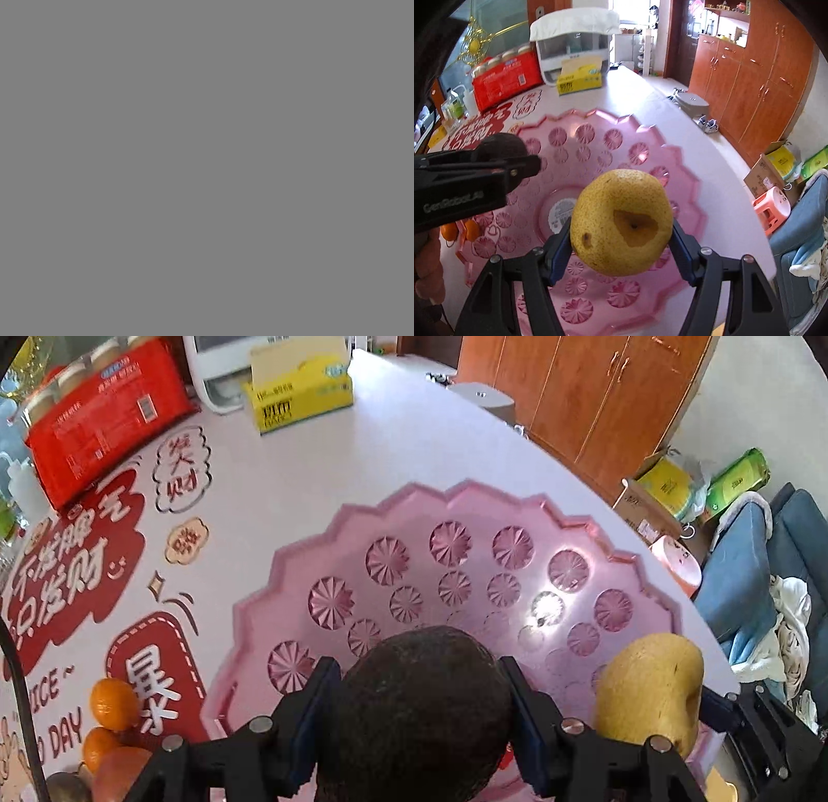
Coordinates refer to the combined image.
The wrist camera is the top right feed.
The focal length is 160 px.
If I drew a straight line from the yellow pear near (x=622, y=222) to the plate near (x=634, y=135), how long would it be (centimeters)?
around 14.2cm

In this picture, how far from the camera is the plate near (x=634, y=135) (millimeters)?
around 197mm

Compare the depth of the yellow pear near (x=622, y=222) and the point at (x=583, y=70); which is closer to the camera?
the yellow pear near (x=622, y=222)

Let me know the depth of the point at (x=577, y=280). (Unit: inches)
around 4.9in

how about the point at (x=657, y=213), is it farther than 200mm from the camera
no

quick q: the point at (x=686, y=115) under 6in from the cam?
no

